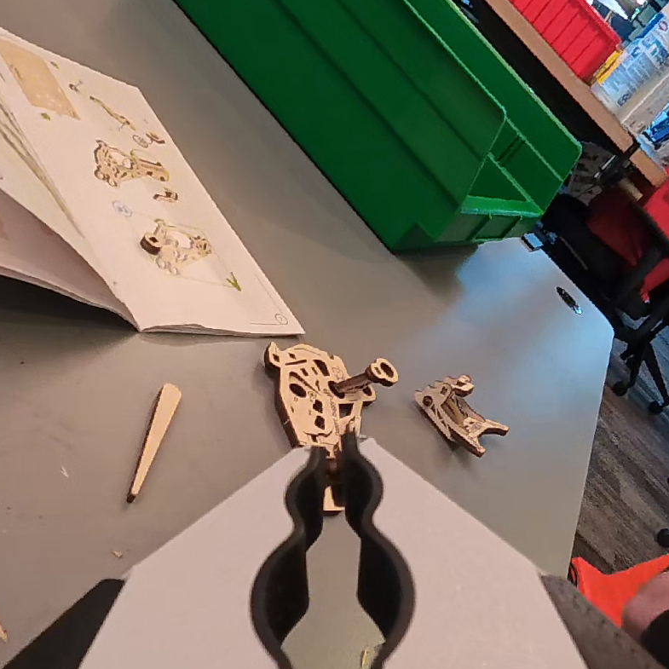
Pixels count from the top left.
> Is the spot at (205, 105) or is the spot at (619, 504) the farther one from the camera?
spot at (619, 504)
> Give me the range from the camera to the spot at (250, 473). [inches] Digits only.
9.1
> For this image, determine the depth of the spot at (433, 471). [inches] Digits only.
12.3
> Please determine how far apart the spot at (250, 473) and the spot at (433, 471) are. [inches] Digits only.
4.4
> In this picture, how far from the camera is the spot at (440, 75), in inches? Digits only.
17.2
